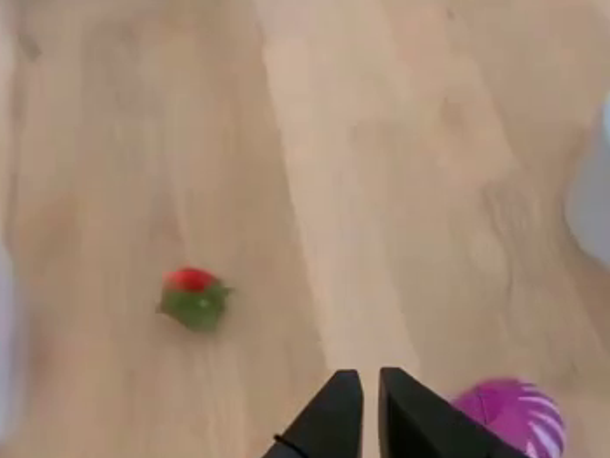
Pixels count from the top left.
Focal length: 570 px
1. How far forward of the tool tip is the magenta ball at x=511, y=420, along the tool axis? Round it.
10 centimetres
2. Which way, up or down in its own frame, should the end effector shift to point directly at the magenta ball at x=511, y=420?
down
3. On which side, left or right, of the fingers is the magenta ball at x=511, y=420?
right
